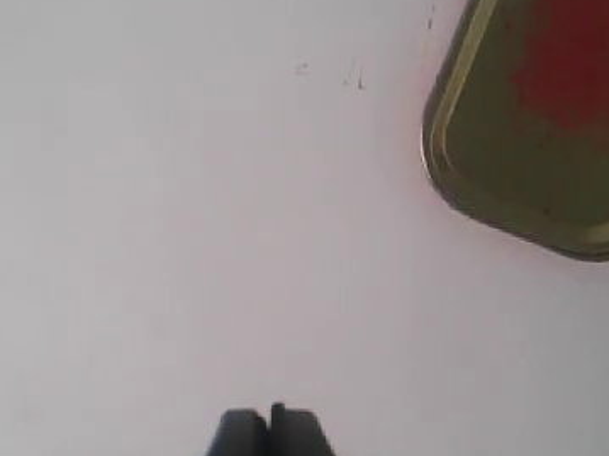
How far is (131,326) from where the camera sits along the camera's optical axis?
0.29 meters

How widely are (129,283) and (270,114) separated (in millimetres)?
76

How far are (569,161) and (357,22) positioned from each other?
0.291ft

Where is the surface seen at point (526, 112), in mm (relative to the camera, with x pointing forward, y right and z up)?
(298, 77, 40)

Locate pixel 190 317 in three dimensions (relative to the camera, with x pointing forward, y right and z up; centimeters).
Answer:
(28.9, -4.0, -3.1)

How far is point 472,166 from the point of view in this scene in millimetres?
296

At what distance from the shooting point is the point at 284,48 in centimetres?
29.0

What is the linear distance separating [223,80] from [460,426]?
0.15 meters

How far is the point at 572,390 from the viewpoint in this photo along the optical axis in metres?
0.31

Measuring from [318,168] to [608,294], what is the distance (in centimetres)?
11.6

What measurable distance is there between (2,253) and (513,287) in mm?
180

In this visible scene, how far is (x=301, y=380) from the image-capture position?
296 mm

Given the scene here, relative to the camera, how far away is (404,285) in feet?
0.99

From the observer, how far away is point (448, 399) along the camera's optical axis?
305 mm

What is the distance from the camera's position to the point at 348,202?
29.6cm

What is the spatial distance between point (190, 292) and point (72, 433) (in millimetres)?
64

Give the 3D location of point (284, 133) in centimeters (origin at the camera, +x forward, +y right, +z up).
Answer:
(29.1, -0.7, 3.3)

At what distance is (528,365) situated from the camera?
0.31 m
